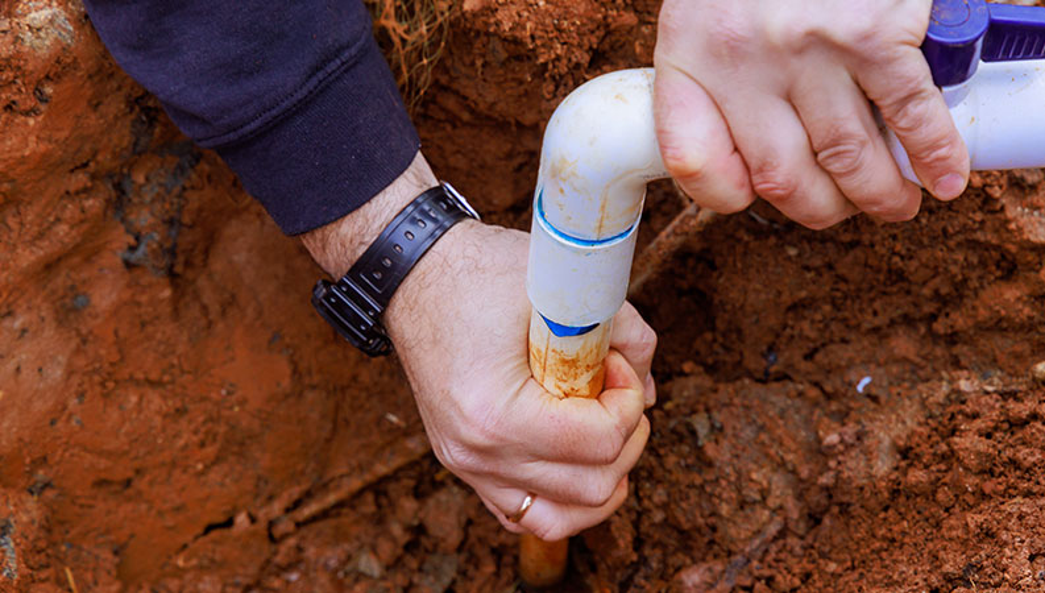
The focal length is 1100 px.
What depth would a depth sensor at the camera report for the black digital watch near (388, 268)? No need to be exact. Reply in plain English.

The distance from the camera to the black digital watch near (388, 268) is 17 inches.

